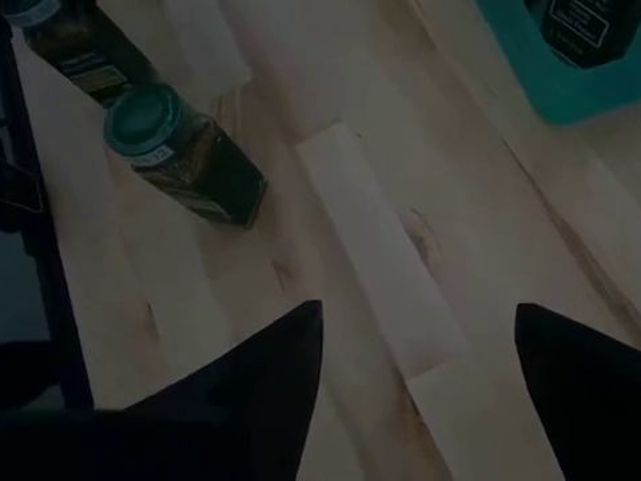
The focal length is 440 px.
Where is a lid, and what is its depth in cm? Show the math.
Location: (144, 115)
Endpoints: (119, 152), (165, 85)
Size in the image = sqrt((165 - 119)**2 + (152 - 85)**2) = 81 px
Physical size ~ 4.3 cm
Depth = focal length * physical size / size in the image = 440 * 4.3 / 81 = 23.4 cm
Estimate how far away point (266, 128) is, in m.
0.34
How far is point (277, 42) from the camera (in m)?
0.37
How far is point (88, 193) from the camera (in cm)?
35.1
